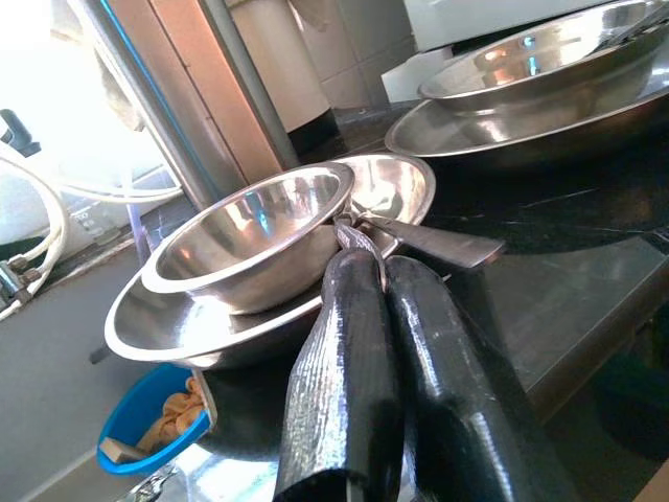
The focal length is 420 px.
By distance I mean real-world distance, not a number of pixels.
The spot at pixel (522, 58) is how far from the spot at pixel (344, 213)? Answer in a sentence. A string stretched from the spot at pixel (344, 213) to the spot at pixel (522, 58) would measure 18.9 centimeters.
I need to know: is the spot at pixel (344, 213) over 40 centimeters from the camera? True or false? False.
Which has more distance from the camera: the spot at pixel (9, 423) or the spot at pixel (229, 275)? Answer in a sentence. Between the spot at pixel (229, 275) and the spot at pixel (9, 423), the greater distance from the camera belongs to the spot at pixel (9, 423).
